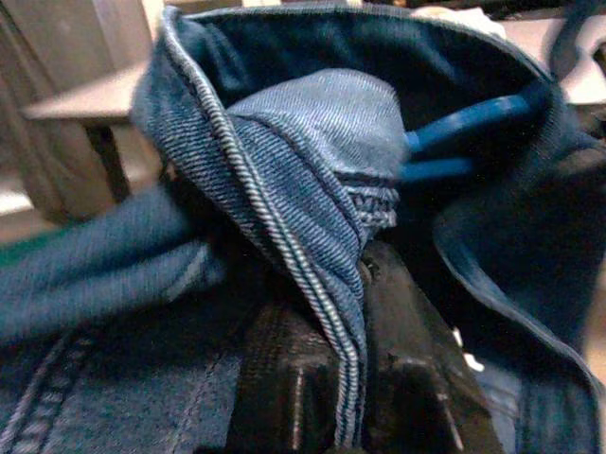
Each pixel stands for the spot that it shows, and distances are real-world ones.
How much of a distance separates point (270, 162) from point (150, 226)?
2.6cm

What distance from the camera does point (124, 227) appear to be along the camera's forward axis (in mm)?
70

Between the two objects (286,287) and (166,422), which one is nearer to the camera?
(286,287)

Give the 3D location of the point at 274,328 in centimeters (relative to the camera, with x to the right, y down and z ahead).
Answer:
(-0.5, 1.6, 6.0)

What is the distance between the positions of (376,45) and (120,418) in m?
0.11

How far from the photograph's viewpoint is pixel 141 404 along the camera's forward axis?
0.09 m

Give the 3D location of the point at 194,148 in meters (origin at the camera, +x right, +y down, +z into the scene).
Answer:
(-0.018, -0.013, 0.063)

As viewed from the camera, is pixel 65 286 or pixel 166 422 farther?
pixel 166 422

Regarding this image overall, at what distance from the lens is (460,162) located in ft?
0.34

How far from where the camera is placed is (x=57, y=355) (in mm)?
88

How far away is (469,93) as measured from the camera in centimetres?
9.4

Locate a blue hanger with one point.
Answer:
(460, 121)

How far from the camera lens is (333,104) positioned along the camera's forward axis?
0.265 ft

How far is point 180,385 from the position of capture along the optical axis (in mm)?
93

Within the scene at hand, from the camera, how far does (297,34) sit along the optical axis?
8.6 centimetres

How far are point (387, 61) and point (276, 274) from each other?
0.06m

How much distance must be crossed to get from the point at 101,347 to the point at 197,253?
45mm
